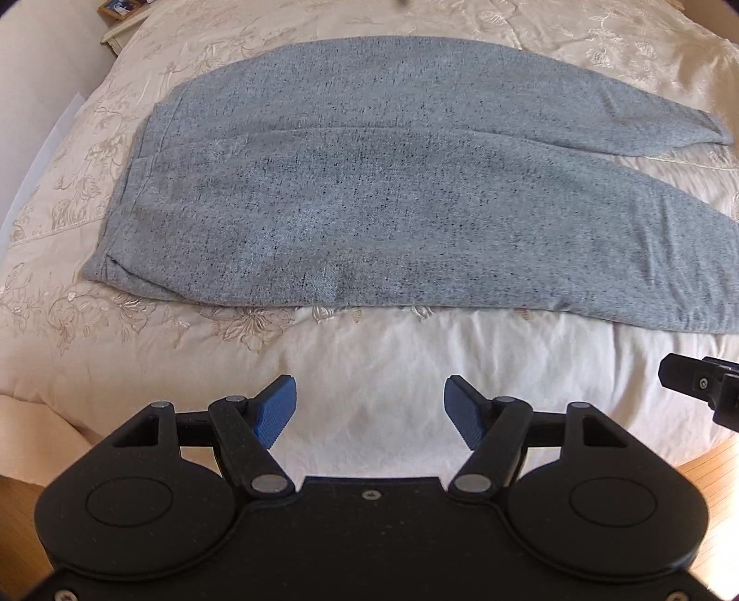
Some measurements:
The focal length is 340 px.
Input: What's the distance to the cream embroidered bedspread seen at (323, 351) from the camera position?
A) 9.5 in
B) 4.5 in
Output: A
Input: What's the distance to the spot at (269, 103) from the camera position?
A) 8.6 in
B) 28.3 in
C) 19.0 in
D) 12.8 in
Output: D
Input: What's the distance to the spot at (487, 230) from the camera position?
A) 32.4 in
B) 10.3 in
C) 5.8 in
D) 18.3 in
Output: B
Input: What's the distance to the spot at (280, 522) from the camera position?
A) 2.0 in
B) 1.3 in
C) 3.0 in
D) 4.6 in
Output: A
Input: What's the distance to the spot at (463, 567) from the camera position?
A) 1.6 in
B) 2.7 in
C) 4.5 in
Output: A
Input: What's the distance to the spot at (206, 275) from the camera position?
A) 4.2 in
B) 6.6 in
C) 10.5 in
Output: C
